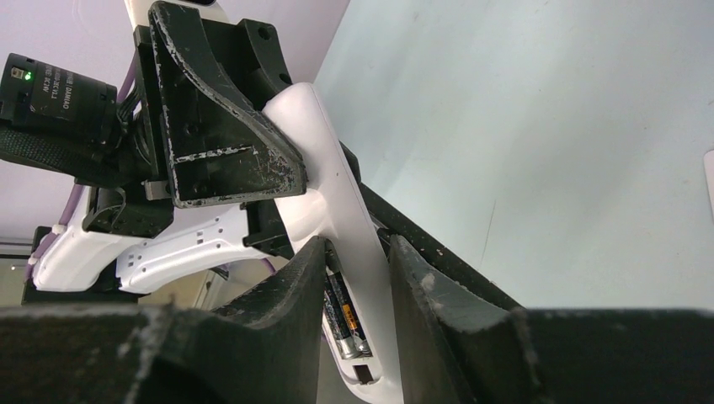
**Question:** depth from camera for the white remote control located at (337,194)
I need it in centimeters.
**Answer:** 14.7 cm.

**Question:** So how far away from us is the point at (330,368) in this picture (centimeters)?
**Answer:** About 50.2 cm from the camera.

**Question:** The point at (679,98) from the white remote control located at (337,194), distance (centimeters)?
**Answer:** Somewhere around 30.8 cm.

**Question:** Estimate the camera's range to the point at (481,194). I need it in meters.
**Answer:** It's roughly 0.394 m from the lens.

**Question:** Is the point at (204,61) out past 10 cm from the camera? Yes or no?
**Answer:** Yes

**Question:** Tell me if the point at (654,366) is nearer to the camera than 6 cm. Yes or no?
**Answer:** Yes

